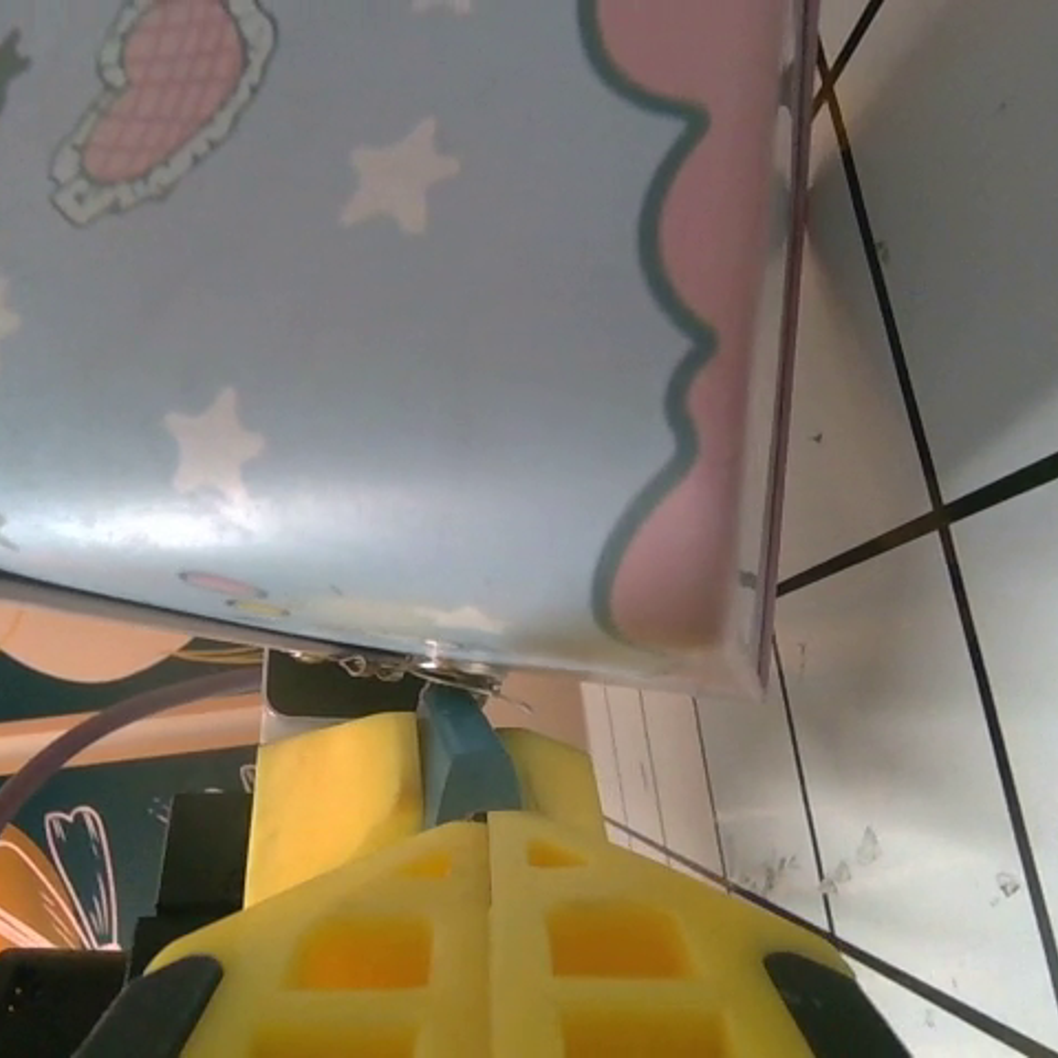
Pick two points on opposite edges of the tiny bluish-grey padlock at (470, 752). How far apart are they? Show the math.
Real size ≈ 1.1 cm
Edges: (424, 755), (506, 750)
Apparent size = √((506 − 424)² + (755 − 750)²) = 82 px
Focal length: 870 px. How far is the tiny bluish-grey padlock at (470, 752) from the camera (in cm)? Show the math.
Distance from the camera = focal length × real size ÷ apparent size = 870 × 1.1 ÷ 82 = 11.7 cm
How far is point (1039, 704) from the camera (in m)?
0.147
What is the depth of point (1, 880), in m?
0.706
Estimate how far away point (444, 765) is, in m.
0.107
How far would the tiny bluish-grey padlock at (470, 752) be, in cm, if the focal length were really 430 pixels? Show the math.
Distance from the camera = focal length × real size ÷ apparent size = 430 × 1.1 ÷ 82 = 5.8 cm
